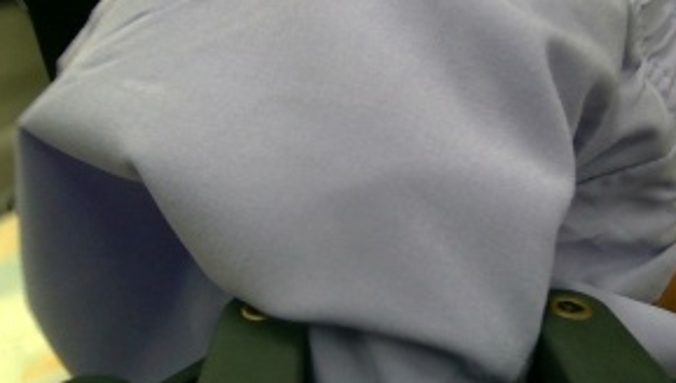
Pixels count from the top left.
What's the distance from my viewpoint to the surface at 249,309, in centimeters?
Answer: about 7.6 cm
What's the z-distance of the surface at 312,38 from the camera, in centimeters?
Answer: about 7.7 cm
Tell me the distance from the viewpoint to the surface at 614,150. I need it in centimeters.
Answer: about 9.0 cm
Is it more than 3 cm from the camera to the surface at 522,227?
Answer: yes
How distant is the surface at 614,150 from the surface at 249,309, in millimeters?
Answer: about 69 mm
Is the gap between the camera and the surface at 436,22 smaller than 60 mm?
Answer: no
